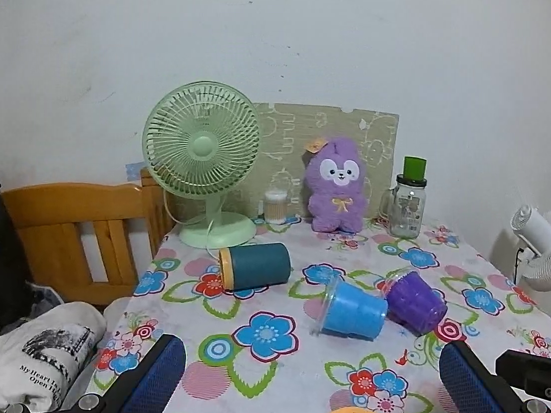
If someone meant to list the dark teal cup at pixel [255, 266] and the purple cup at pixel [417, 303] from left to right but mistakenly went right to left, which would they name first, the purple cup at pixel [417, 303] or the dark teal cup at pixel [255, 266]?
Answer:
the purple cup
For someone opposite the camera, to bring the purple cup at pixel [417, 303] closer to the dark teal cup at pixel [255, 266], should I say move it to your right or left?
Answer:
right
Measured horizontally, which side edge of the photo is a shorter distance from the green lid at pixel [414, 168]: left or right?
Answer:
right
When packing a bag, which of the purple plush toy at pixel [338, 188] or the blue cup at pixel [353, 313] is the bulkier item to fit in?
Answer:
the purple plush toy
